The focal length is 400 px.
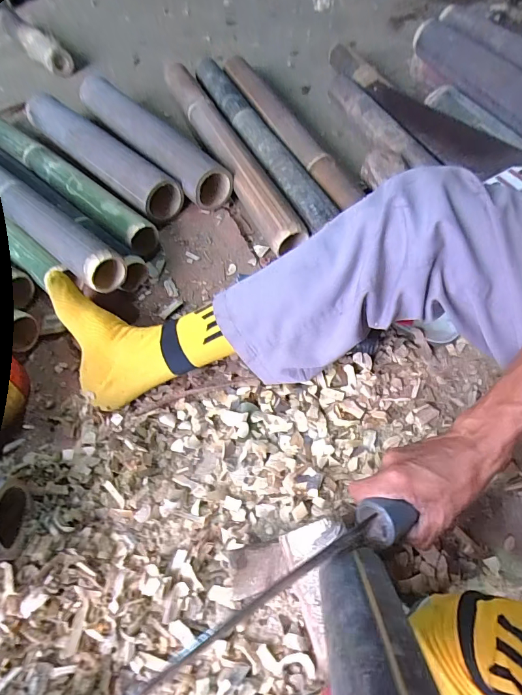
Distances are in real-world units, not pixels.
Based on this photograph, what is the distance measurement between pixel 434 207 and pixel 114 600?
1.593ft

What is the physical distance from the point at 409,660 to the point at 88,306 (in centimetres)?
49.3

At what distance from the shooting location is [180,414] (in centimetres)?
51.7

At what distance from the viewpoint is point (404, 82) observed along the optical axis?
85.2 cm

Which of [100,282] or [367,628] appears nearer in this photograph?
[367,628]

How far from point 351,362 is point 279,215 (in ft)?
0.85

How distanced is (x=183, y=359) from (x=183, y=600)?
256 mm

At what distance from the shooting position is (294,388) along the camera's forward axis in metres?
0.52

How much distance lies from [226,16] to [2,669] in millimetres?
1553

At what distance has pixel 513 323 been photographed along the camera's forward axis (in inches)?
14.57

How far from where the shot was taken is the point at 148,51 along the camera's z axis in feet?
3.73

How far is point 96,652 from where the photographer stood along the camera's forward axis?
388 millimetres

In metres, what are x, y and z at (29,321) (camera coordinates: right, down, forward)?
(-0.328, -0.038, 0.574)

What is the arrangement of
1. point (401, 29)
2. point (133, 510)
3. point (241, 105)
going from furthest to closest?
point (401, 29)
point (241, 105)
point (133, 510)

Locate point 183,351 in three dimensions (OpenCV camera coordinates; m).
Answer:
(-0.094, 0.004, 0.488)

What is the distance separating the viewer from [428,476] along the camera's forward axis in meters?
0.34

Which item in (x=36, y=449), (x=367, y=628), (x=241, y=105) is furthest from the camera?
(x=241, y=105)

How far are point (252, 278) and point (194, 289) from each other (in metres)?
0.18

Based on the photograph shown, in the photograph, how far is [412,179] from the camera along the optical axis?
0.39m

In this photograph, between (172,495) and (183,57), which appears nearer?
(172,495)

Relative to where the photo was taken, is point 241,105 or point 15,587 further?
point 241,105

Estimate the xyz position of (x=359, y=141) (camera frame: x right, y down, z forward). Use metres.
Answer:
(0.192, -0.401, 0.785)

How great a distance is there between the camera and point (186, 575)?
0.41 meters
